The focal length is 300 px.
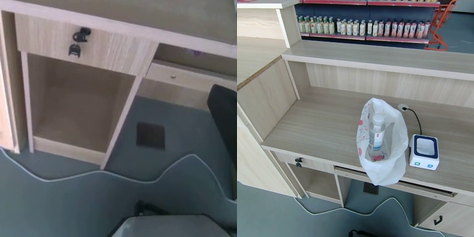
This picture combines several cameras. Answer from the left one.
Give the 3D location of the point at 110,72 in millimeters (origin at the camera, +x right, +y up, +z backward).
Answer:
(-36, 189, -1245)

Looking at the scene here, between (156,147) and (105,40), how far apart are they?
2.355ft

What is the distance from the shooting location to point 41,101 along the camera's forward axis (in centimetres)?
100.0

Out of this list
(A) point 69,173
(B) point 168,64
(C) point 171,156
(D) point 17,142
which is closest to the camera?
(B) point 168,64

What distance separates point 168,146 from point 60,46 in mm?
762

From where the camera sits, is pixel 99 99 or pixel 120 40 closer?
pixel 120 40

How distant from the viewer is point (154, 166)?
1.20m

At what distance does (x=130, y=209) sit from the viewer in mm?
1088

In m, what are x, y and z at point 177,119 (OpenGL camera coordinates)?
(0.243, -0.007, -1.344)

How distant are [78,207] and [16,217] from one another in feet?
0.71

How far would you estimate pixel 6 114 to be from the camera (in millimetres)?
835

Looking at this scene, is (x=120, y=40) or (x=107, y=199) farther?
(x=107, y=199)

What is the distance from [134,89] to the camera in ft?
2.45

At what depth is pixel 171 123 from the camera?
1.33 meters

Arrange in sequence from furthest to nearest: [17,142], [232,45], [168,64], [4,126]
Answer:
[17,142] > [4,126] > [168,64] > [232,45]

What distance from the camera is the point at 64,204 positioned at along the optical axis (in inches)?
40.93

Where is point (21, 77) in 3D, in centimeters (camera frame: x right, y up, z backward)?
(-27.2, 11.3, -80.2)

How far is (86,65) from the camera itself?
1.23 m

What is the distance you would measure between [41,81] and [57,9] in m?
0.41

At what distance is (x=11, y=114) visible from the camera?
84.8 centimetres

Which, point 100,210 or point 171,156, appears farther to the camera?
point 171,156

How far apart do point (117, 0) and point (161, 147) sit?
30.35 inches

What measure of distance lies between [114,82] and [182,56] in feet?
1.89
